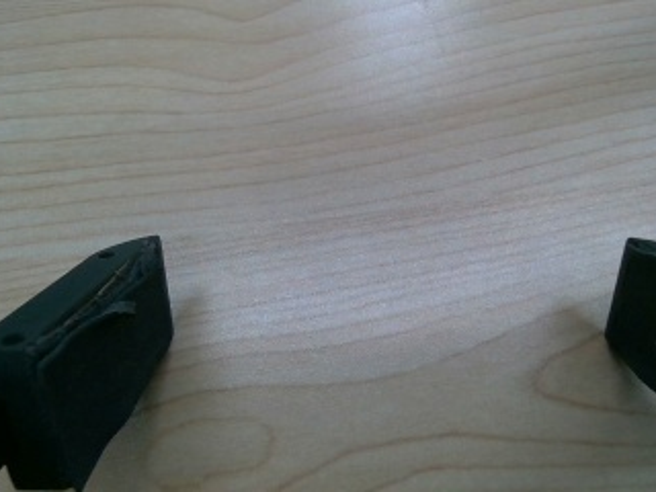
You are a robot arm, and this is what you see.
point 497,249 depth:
0.103 m
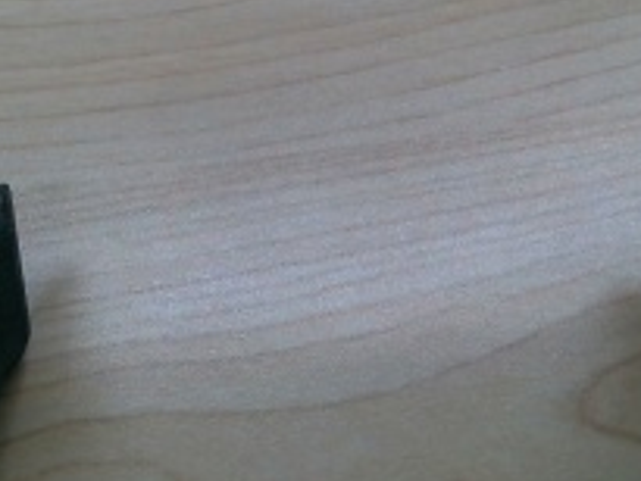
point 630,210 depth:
0.106 m
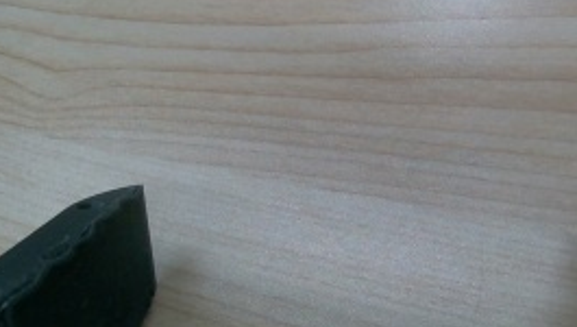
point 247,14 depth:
0.134 m
